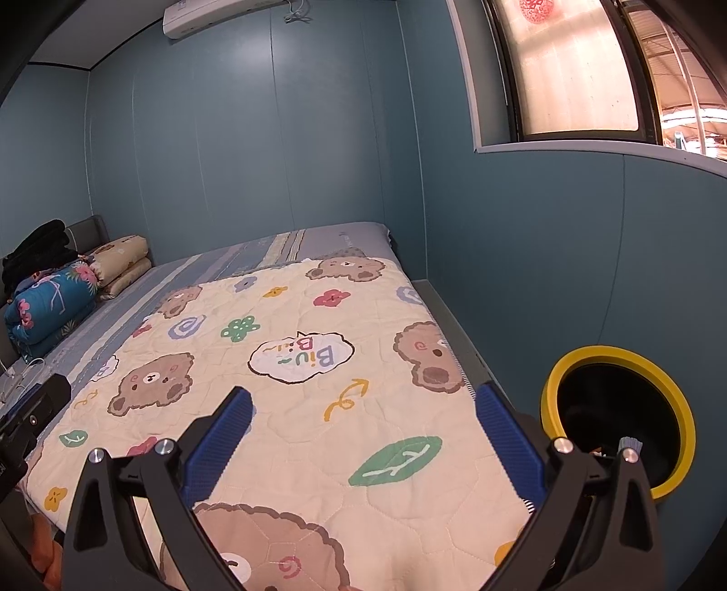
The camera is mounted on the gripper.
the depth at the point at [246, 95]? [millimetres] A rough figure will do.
1315 millimeters
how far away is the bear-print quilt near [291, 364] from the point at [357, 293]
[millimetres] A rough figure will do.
257 millimeters
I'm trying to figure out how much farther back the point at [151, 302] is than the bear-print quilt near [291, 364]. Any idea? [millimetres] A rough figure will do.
543 millimeters
